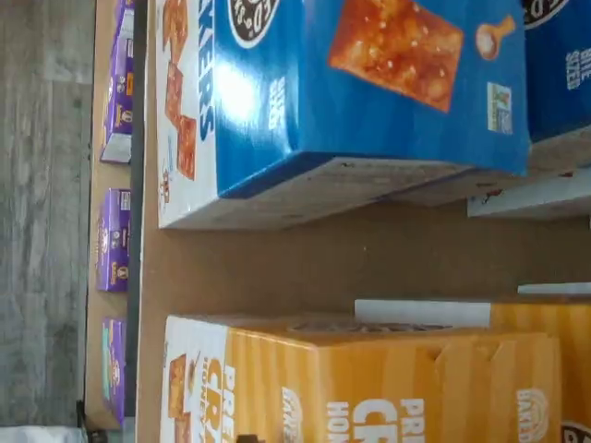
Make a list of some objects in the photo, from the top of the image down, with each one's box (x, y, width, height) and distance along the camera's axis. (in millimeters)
blue cracker box: [155, 0, 374, 229]; 154 mm
blue cracker box: [523, 0, 68, 142]; 210 mm
purple box: [101, 30, 33, 133]; 767 mm
purple box: [97, 189, 34, 103]; 751 mm
yellow cracker box: [356, 297, 235, 146]; 213 mm
yellow cracker box: [161, 317, 400, 126]; 152 mm
purple box: [102, 318, 24, 108]; 781 mm

